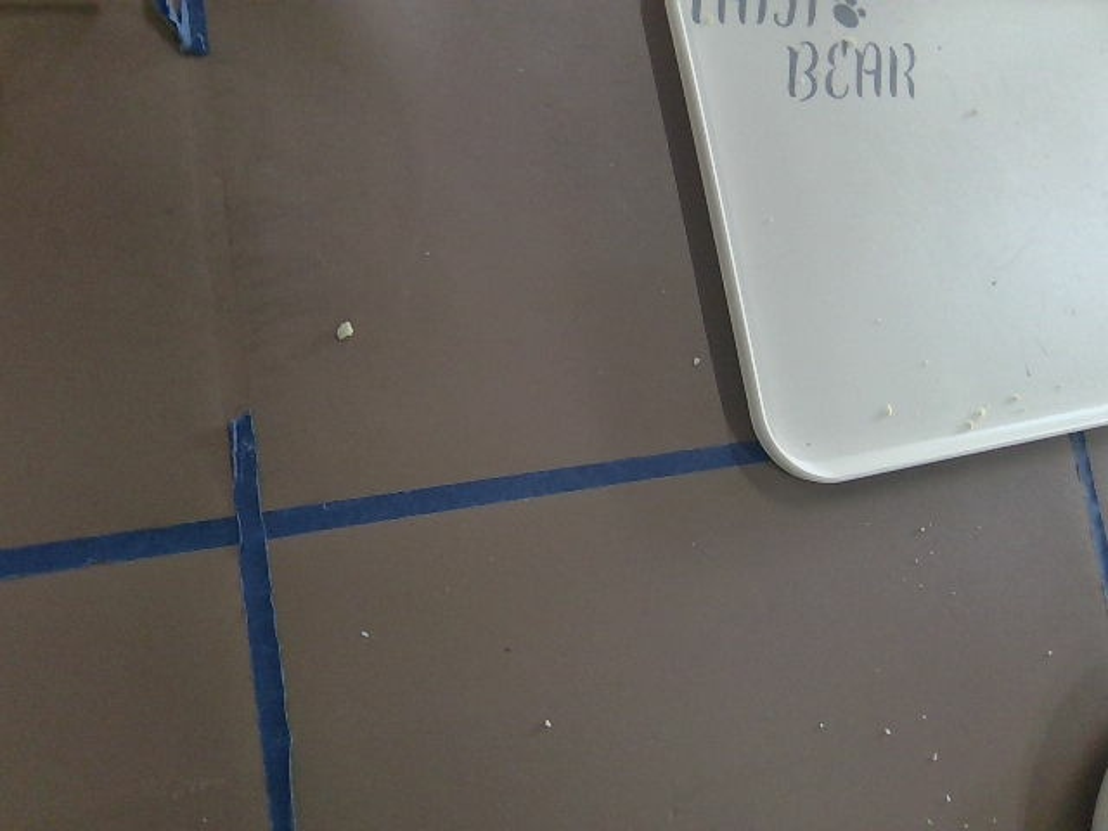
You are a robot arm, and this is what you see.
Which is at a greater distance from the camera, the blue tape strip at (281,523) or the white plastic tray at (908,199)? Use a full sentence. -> Between the blue tape strip at (281,523) and the white plastic tray at (908,199), the greater distance from the camera belongs to the white plastic tray.
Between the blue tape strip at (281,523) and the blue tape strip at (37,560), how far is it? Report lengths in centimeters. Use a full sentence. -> The straight-line distance between the blue tape strip at (37,560) and the blue tape strip at (281,523) is 7.5 centimeters.
